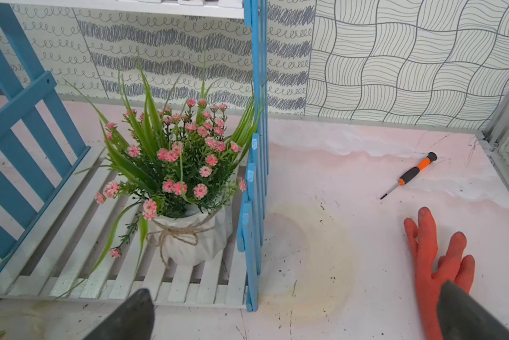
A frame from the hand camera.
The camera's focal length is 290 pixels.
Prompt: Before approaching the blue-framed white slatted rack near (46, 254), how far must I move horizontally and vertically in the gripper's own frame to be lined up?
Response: 11.3 inches left; 6.9 inches down

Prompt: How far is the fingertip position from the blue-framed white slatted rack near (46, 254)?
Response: about 15.0 inches

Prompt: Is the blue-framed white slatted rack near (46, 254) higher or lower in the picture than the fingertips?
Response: higher

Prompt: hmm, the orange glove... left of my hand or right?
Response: right

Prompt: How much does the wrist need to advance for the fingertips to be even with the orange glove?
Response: about 7.1 inches

